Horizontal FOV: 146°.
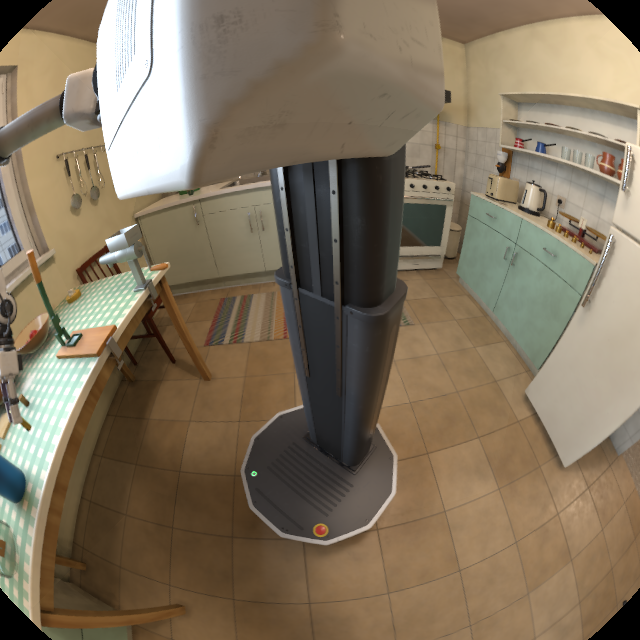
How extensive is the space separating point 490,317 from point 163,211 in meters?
2.777

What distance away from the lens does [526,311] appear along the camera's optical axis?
4.048ft

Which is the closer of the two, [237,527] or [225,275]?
[237,527]

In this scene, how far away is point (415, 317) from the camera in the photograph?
175.3cm

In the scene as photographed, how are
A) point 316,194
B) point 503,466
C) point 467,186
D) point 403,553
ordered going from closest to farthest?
point 316,194 → point 403,553 → point 503,466 → point 467,186

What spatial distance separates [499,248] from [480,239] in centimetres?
23.5

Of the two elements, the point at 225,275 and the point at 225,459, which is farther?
the point at 225,275

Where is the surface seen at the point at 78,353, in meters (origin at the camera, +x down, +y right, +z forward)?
(0.102, -0.733, 0.508)

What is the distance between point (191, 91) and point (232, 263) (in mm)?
2143

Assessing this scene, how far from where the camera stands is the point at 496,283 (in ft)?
4.977

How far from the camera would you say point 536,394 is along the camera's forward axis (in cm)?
99.5

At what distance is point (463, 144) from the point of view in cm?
192.0

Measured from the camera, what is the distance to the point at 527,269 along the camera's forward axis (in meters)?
1.178

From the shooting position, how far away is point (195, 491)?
87.7 cm

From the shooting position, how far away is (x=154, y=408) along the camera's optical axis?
4.039 ft

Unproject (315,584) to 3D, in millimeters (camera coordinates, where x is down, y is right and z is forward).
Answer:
(1003, -17, 574)

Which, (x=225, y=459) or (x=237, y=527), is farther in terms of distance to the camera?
(x=225, y=459)

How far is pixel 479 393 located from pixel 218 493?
4.766 ft

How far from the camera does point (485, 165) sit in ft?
5.744

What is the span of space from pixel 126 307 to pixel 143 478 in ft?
2.961

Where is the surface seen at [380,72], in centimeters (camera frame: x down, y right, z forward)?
(-10.1, 2.5, 6.5)

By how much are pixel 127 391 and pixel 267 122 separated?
188.5 cm

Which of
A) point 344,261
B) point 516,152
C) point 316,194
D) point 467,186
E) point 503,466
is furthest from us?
point 467,186
